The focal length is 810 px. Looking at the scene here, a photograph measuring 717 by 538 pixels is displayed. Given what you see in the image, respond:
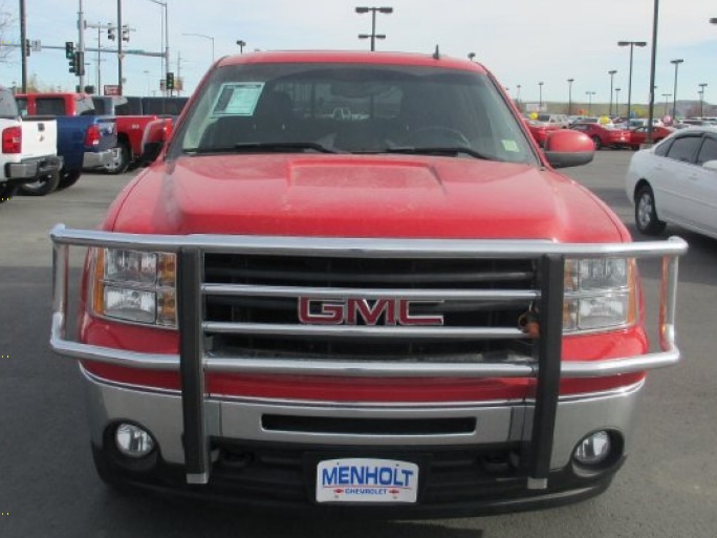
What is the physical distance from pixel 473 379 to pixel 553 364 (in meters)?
0.25

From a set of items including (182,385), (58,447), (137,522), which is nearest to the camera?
(182,385)

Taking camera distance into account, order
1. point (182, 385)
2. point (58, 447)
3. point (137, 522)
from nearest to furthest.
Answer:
1. point (182, 385)
2. point (137, 522)
3. point (58, 447)

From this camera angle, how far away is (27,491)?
11.4 ft

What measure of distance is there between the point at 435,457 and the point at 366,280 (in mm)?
609

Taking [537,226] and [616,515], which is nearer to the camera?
[537,226]

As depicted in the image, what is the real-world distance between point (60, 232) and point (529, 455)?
1734 millimetres

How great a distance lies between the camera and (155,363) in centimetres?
252

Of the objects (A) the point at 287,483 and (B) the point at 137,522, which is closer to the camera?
(A) the point at 287,483

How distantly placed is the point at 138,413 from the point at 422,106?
7.46 feet

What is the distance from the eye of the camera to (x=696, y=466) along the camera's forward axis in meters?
3.97

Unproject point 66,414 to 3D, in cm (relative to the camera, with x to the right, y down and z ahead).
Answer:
(-156, 78, 431)

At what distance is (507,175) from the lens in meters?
3.35

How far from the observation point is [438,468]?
2651mm

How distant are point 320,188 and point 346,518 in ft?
3.70

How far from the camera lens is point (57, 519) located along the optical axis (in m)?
3.25

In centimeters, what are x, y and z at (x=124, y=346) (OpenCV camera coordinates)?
(-77, 25, 264)

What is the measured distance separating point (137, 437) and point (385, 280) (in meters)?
1.01

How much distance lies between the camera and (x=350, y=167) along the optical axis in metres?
3.33

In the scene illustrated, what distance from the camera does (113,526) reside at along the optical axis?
3.21 metres

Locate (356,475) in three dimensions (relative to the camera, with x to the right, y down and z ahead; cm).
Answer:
(-1, 65, 261)

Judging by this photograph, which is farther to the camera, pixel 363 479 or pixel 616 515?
pixel 616 515

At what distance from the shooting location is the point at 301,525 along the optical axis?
10.7 ft
